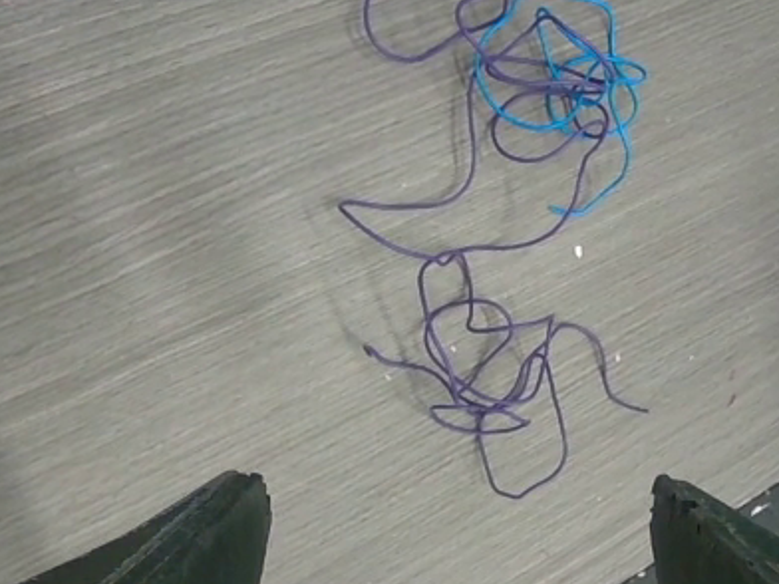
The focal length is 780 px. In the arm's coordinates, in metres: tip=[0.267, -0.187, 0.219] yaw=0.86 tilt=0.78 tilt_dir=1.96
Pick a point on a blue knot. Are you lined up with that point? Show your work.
Blue knot: pixel (557, 72)
Going straight down, the gripper lands at: (260, 346)
Error right in the picture ~ 0.139 m
Error up in the picture ~ 0.121 m
Picture right, in the arm's axes = (cos(yaw), sin(yaw)) = (cos(0.86), sin(0.86)) = (0.652, 0.758)
Picture up, in the arm's axes = (-sin(yaw), cos(yaw)) = (-0.758, 0.652)
Move = error right * picture right + error up * picture up = 0.139 * (0.652, 0.758) + 0.121 * (-0.758, 0.652) = (-0.001, 0.184) m
New position = tip + move = (0.267, -0.187) + (-0.001, 0.184) = (0.266, -0.003) m
Length of the move = sqrt((-0.001)**2 + 0.184**2) = 0.184 m
Lined up (within 0.02 m)? 0.184 >= 0.02, so no
